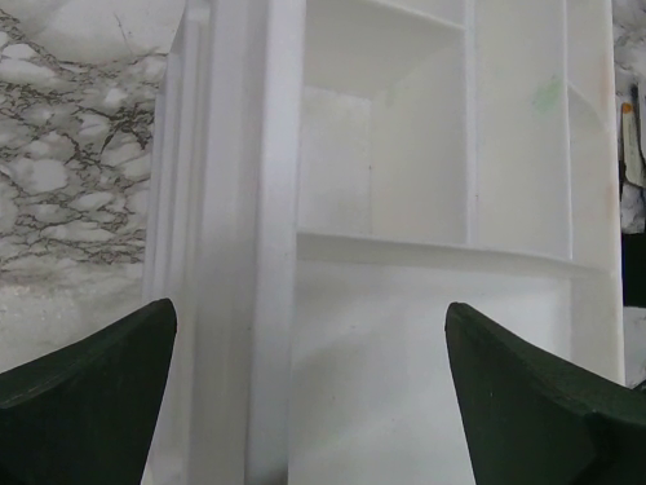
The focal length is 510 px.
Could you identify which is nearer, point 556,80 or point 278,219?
point 278,219

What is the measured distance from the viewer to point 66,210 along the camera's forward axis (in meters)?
0.329

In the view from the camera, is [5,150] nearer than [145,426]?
No

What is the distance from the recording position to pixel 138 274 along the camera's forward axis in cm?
34.3

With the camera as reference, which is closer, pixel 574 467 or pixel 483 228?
pixel 574 467

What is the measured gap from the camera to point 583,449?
6.9 cm

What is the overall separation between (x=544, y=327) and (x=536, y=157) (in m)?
0.075

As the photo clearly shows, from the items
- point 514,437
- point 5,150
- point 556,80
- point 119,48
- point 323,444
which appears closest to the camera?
point 514,437

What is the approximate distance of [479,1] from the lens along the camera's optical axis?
0.783 feet

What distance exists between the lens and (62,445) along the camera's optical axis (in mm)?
88

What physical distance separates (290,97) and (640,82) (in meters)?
0.629

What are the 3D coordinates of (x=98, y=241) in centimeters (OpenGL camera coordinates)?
(-14.7, 0.1, -33.4)

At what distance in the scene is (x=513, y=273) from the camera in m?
0.215

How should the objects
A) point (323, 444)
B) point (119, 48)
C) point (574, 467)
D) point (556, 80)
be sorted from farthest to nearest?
point (119, 48), point (556, 80), point (323, 444), point (574, 467)

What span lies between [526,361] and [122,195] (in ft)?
1.007

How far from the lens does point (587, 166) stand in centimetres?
21.8

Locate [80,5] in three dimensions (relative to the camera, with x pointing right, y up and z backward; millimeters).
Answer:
(-164, 160, -345)

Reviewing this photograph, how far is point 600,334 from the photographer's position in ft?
0.695

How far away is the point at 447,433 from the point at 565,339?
0.223 ft

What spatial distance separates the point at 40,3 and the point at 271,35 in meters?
0.301

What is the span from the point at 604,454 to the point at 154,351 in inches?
4.16

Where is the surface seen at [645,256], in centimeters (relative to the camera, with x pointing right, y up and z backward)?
(20.9, -0.9, -32.1)

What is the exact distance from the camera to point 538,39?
0.221 metres
